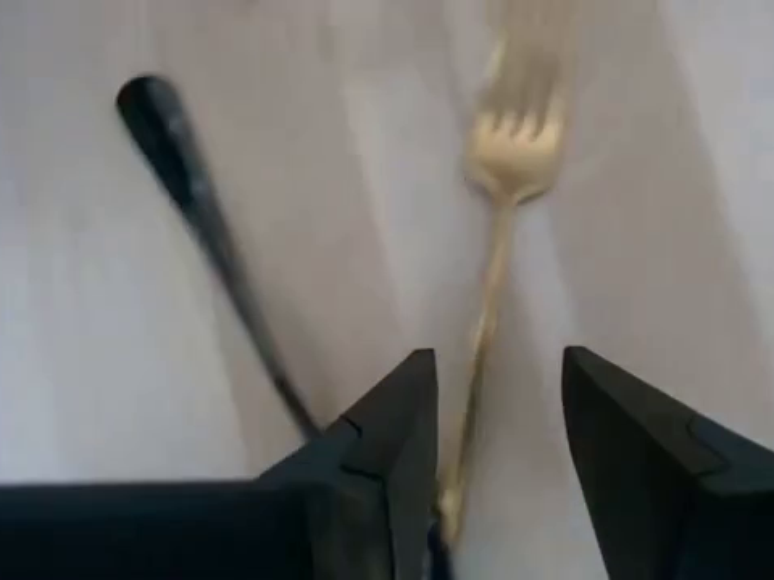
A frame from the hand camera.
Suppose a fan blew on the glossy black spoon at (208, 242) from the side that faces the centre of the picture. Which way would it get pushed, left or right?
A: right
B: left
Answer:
B
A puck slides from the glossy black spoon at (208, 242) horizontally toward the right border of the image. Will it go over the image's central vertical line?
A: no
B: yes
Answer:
B
